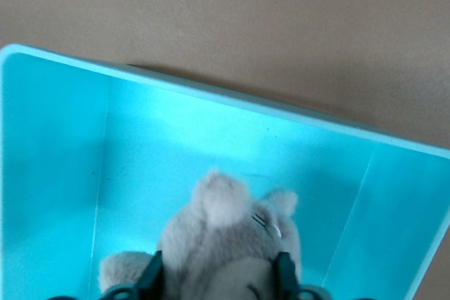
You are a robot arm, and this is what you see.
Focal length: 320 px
<question>How far ahead of your fingertips is the blue container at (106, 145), counting only the way the gripper faces?</question>
<answer>around 4.4 in</answer>
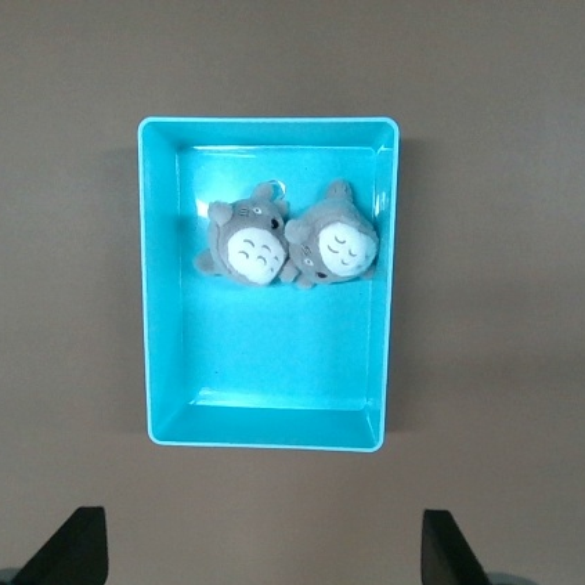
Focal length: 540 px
<question>How far ahead of your fingertips is the plush toy at (335, 242), counting only the way the gripper faces?</question>
<answer>around 14.9 in</answer>
